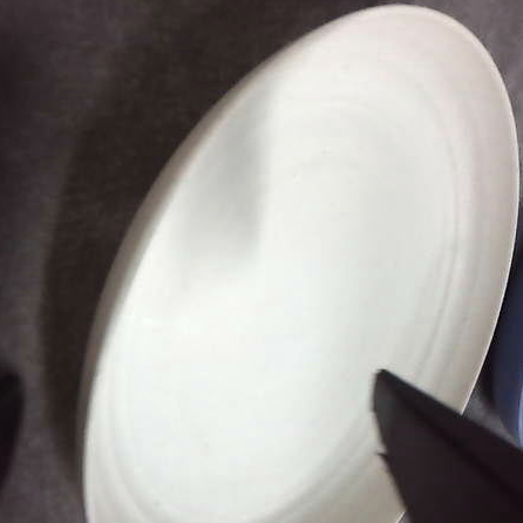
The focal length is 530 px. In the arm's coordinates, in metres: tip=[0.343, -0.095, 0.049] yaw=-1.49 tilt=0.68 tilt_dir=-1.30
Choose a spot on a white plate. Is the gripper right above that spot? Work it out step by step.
White plate: at (307, 296)
Where the gripper would land: (146, 355)
Error right in the picture ≈ 0.070 m
Error up in the picture ≈ 0.001 m
Picture right, in the arm's axes = (cos(yaw), sin(yaw)) = (cos(-1.49), sin(-1.49)) = (0.081, -0.997)
Picture up, in the arm's axes = (-sin(yaw), cos(yaw)) = (0.997, 0.081)
Move = error right · picture right + error up · picture up = 0.070 · (0.081, -0.997) + 0.001 · (0.997, 0.081) = (0.007, -0.070) m
Goal = tip + move = (0.343, -0.095) + (0.007, -0.070) = (0.350, -0.165) m
Distance to move = √(0.007² + (-0.070)²) = 0.070 m
Lined up (within 0.02 m)? 0.070 ≥ 0.02, so no
